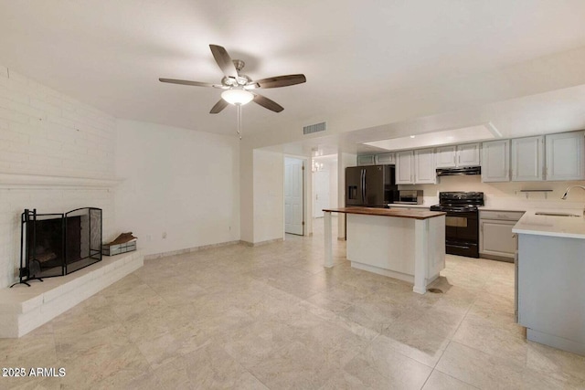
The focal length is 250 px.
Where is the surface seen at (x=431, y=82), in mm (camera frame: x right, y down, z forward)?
(1582, -1276, 2822)

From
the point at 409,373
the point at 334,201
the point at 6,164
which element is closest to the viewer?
the point at 409,373

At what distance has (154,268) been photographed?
4062mm

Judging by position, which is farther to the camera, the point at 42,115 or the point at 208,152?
the point at 208,152

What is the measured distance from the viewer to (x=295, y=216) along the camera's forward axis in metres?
7.10

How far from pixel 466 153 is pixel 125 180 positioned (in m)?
6.32

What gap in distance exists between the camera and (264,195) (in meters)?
5.81

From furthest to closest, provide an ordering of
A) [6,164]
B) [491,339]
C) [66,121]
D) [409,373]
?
[66,121] → [6,164] → [491,339] → [409,373]

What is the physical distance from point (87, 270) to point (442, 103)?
4.69 meters

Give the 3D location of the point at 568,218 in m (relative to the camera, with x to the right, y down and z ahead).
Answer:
(3.10, 0.27, 2.80)

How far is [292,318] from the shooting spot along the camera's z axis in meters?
2.47

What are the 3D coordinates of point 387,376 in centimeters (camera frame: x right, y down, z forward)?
(65, 124, 170)

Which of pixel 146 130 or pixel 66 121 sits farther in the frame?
pixel 146 130

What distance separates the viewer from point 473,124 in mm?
3406

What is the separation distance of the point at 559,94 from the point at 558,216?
1675mm

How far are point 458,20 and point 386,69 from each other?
0.78 meters

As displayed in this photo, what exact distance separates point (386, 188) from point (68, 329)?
18.2ft

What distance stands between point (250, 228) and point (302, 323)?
3.46m

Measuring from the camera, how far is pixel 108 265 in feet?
10.9

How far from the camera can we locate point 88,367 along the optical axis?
1792 mm

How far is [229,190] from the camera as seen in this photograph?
18.8ft

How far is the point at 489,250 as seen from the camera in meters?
4.44

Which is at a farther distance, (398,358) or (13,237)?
(13,237)
